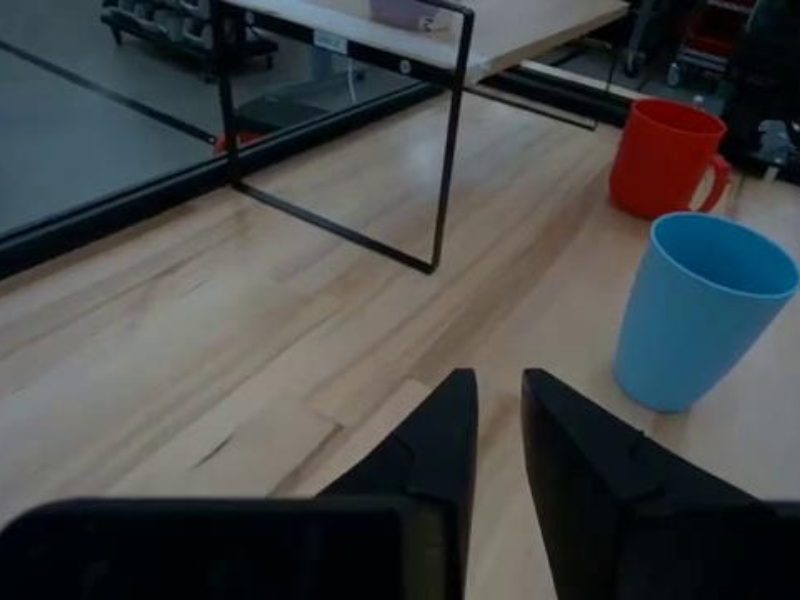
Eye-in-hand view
If a cord tied at the lens exactly reached the handle, would it be too short for the blue cup?
Answer: no
If the two were slid sideways, each keeping its distance from the camera, until they overlapped in the picture, which of the handle or the blue cup would be partly hidden?
Answer: the handle
Which side, left or right, should the arm veer to deliberately nudge the handle?
Answer: right
